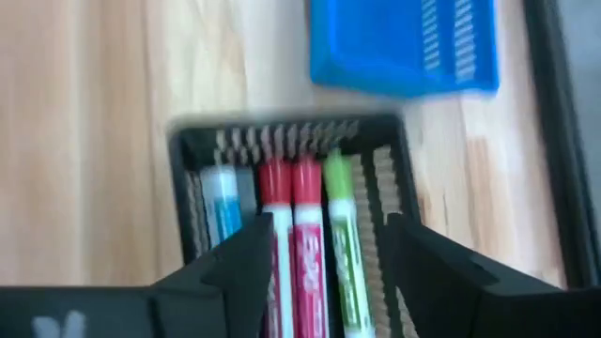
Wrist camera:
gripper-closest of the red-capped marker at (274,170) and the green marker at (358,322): the red-capped marker
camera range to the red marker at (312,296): 166 millimeters
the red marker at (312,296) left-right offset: left: 5 millimeters
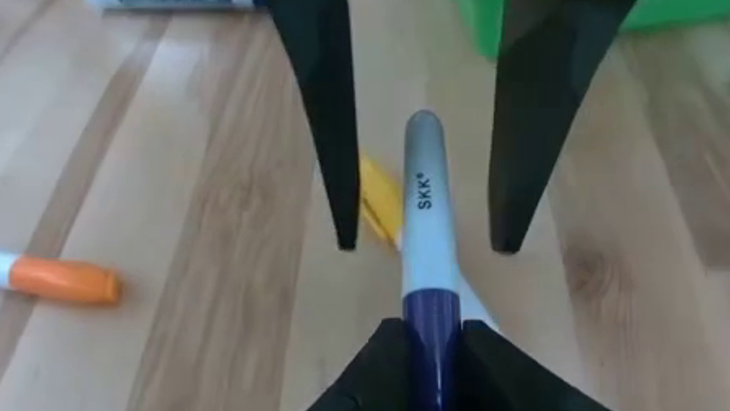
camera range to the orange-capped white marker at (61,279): 171 millimeters
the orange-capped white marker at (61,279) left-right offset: left: 115 millimeters
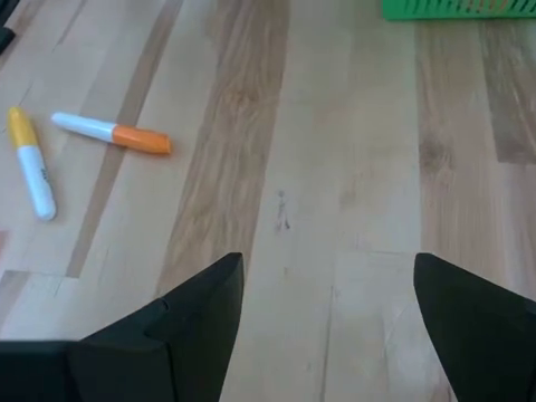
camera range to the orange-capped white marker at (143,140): 214 millimeters
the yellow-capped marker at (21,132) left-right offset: left: 179 millimeters
